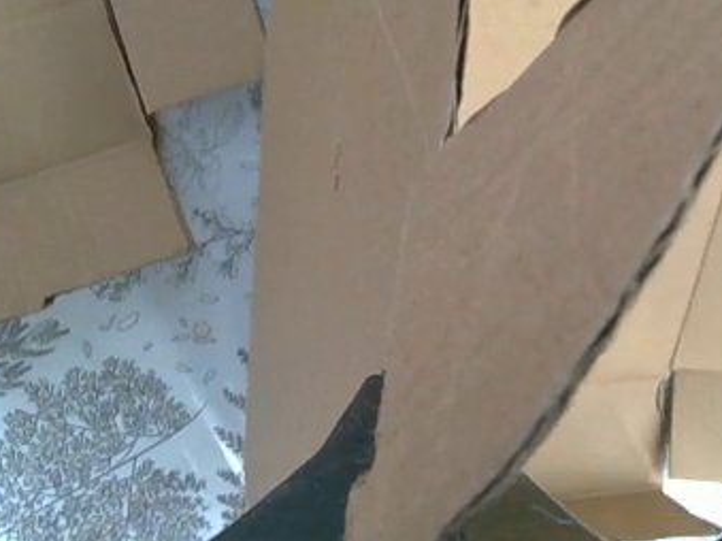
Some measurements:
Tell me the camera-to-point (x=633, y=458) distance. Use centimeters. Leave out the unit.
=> 46.9
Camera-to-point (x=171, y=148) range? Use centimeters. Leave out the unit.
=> 40.9
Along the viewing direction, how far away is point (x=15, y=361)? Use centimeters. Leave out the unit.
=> 40.5
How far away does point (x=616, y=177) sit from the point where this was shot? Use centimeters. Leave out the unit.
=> 7.0
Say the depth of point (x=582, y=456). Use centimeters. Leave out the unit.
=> 46.5
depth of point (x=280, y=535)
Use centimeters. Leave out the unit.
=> 8.1
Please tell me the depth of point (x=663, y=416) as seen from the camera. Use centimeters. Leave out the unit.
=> 46.6
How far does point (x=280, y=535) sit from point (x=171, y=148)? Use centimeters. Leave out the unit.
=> 34.5
